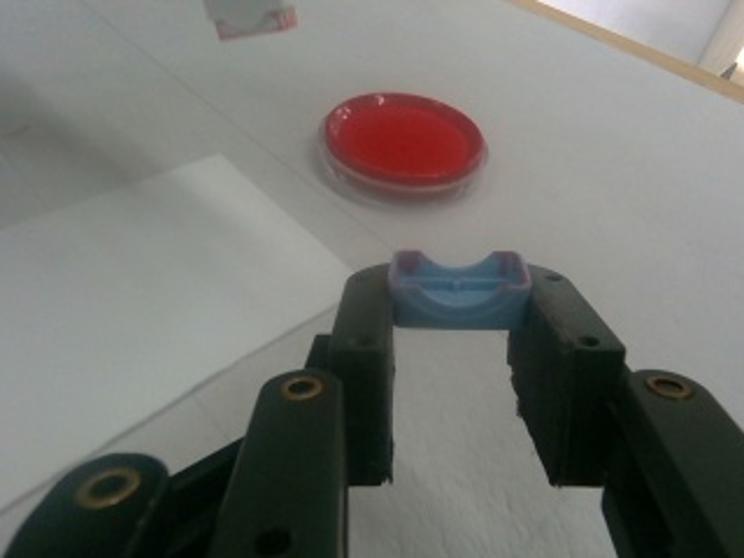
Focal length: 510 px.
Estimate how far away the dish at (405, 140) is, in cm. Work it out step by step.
Actual size ≈ 7.3 cm
Edges: (326, 144), (484, 144)
Size in the image = 484 - 326 = 158 px
Distance = focal length * actual size / size in the image = 510 * 7.3 / 158 = 23.6 cm
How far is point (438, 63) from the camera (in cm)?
33.1
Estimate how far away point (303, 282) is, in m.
0.185
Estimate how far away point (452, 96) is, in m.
0.301
